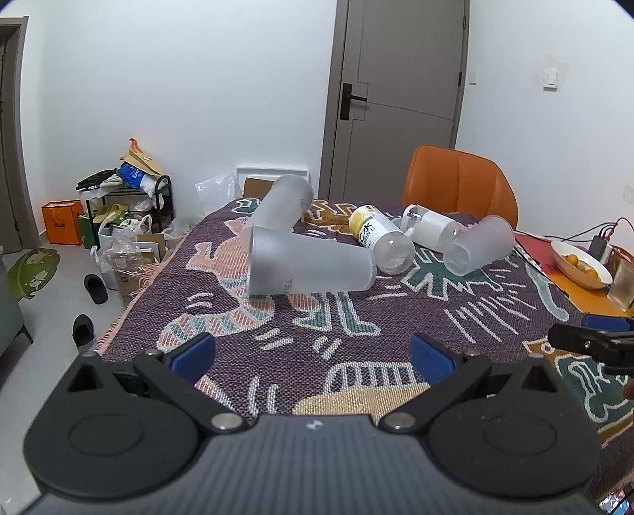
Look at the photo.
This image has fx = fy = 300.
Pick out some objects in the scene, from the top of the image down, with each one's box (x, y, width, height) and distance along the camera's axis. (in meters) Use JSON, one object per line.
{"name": "orange leather chair", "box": [403, 145, 115, 84], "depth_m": 0.889}
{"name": "clear plastic bag", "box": [195, 173, 42, 43], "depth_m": 1.639}
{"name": "frosted plastic cup", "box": [239, 174, 75, 78], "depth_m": 0.500}
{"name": "black metal rack", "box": [86, 175, 88, 73], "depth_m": 1.679}
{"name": "cardboard box", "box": [243, 177, 31, 22], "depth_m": 1.753}
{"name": "clear plastic bottle", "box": [400, 204, 66, 49], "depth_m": 0.477}
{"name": "clear plastic bottle", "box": [349, 205, 66, 70], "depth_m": 0.400}
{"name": "frosted plastic cup", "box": [443, 215, 72, 62], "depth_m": 0.440}
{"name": "clear plastic bag", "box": [162, 217, 40, 25], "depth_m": 1.659}
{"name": "frosted plastic cup", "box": [247, 226, 129, 69], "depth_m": 0.311}
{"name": "cardboard box", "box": [107, 250, 49, 56], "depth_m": 1.111}
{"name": "black slipper", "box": [84, 274, 24, 31], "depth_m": 1.352}
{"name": "black slipper", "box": [73, 314, 22, 34], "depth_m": 1.088}

